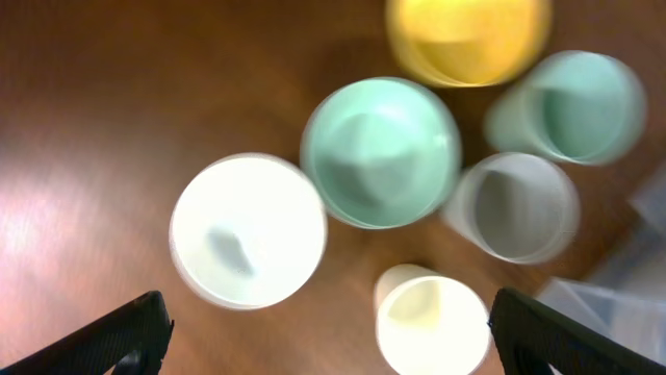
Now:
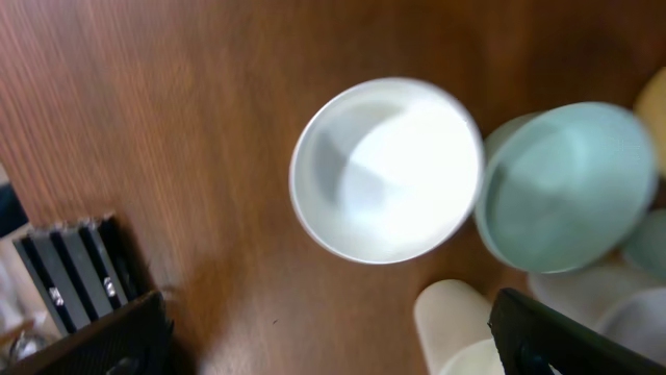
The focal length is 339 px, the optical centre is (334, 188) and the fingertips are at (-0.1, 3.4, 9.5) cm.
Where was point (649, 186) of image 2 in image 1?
[434, 102]
